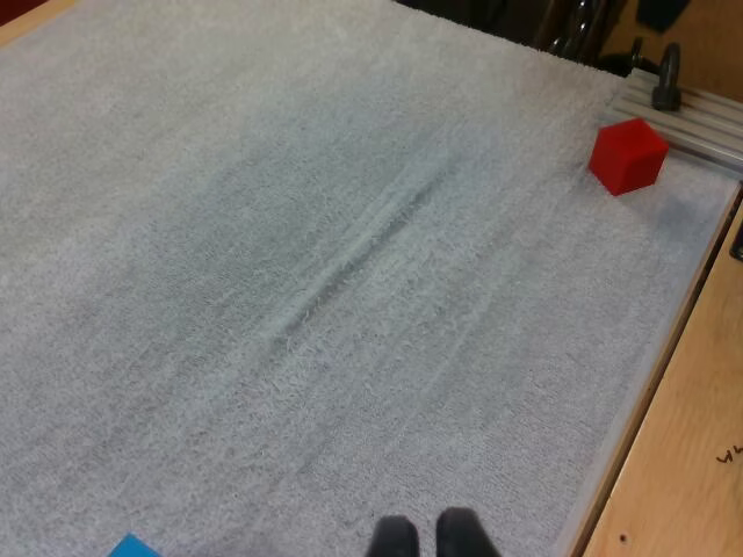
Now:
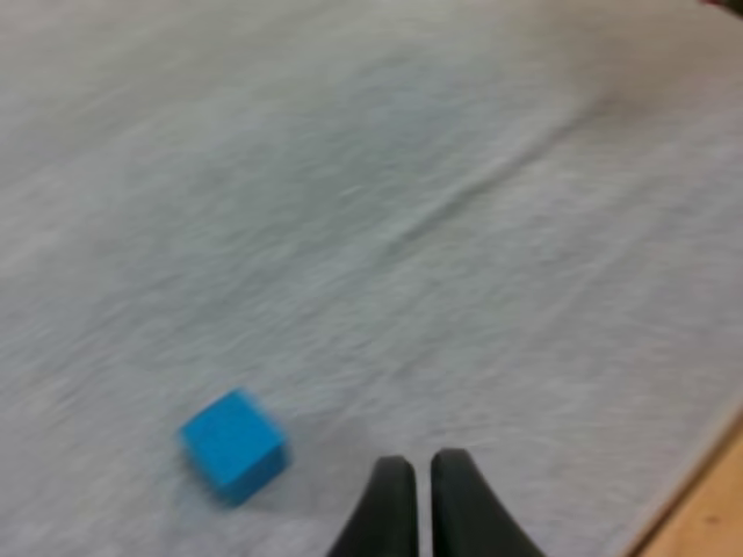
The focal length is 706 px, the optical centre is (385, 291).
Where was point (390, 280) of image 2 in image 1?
[278, 376]
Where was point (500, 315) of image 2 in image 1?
[392, 386]
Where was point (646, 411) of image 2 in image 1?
[546, 448]
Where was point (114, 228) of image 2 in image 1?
out of view
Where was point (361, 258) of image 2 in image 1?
[246, 361]
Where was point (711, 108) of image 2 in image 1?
[551, 144]
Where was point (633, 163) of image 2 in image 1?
[489, 210]
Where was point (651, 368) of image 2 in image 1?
[544, 404]
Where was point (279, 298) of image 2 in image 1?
[168, 422]
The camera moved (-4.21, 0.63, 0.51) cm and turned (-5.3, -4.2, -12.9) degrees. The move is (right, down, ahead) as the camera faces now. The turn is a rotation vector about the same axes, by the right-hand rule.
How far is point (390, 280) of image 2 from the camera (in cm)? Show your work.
Match in image 1: (278, 376)
Lens distortion: small
With the camera's turn undone = (278, 376) rotated by (5.3, 4.2, 12.9) degrees = (322, 290)
Parallax in x = 322 - 390 = -68 px
Pixels from centre = 322 - 385 = -63 px
Depth = (focal length · move right - pixels from centre · move ahead) / parallax = (706 · (-4.21) - (-63) · 0.51) / (-68) = (-2972.26 - (-32.13)) / (-68) = -2940.13 / (-68) = 43.2 cm
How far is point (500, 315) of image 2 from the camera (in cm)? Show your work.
Match in image 1: (392, 386)
Lens distortion: small
With the camera's turn undone = (392, 386) rotated by (5.3, 4.2, 12.9) degrees = (429, 326)
Parallax in x = 429 - 500 = -71 px
Pixels from centre = 429 - 385 = 44 px
Depth = (focal length · move right - pixels from centre · move ahead) / parallax = (706 · (-4.21) - 44 · 0.51) / (-71) = (-2972.26 - 22.44) / (-71) = -2994.7 / (-71) = 42.2 cm
